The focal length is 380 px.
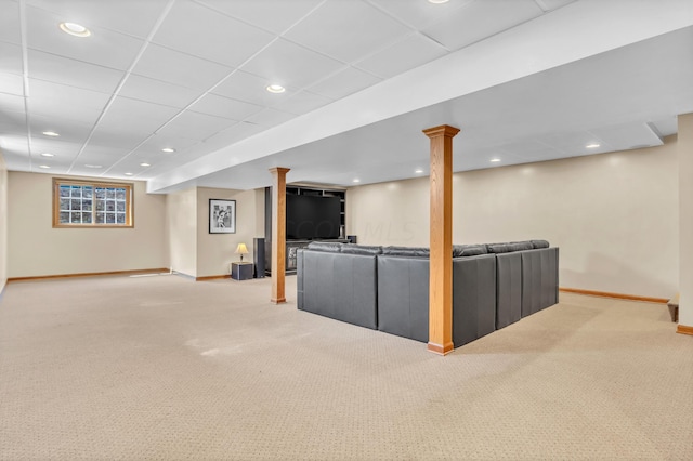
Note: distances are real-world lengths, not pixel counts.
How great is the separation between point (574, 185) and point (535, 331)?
140 inches

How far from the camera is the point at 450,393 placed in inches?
109

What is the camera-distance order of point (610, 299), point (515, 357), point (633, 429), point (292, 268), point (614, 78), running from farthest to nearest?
point (292, 268) → point (610, 299) → point (515, 357) → point (614, 78) → point (633, 429)

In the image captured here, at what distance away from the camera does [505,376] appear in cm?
310

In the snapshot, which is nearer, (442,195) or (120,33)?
(120,33)

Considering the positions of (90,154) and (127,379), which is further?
(90,154)

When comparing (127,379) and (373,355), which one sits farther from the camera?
(373,355)

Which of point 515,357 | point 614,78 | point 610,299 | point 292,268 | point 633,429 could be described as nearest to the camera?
point 633,429

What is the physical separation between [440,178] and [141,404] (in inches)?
124

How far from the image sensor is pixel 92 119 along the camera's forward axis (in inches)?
181

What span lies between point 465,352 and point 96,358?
3.55 m

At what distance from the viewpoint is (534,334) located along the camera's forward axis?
4.27 m

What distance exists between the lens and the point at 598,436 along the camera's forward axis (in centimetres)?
219

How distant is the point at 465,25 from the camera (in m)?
2.55

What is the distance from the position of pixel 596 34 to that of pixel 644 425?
7.92 feet

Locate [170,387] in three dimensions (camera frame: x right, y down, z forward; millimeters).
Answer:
(-1350, 1209, 2877)

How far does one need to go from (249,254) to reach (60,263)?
4501 millimetres

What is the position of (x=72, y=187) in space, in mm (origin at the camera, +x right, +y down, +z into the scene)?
(-6919, -1078, 9453)

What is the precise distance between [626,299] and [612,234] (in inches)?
42.3

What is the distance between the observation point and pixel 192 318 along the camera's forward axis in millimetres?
5129

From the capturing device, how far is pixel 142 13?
2.39m

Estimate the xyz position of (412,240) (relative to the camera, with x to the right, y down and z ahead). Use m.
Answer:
(1.65, 0.26, 9.45)

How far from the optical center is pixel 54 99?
3904mm
